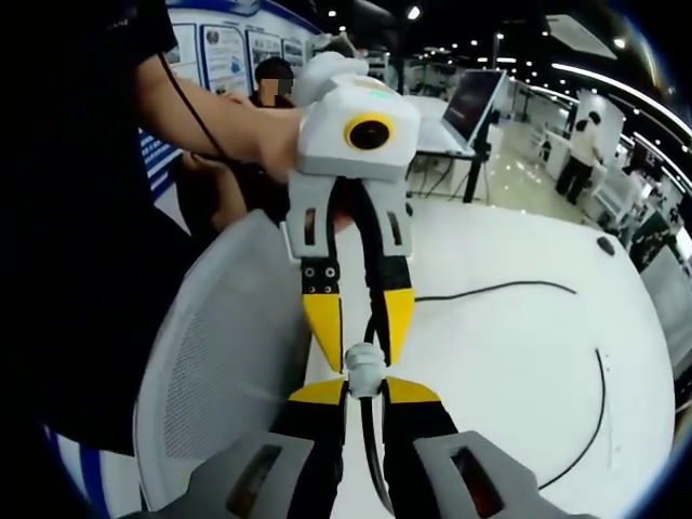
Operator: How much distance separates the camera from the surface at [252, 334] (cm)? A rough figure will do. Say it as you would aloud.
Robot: twenty-seven centimetres
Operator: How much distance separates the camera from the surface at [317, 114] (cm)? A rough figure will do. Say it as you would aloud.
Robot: ten centimetres
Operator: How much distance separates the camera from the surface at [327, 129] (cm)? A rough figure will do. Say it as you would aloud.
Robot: eleven centimetres
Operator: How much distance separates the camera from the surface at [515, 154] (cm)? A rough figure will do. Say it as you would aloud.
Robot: three hundred twenty centimetres
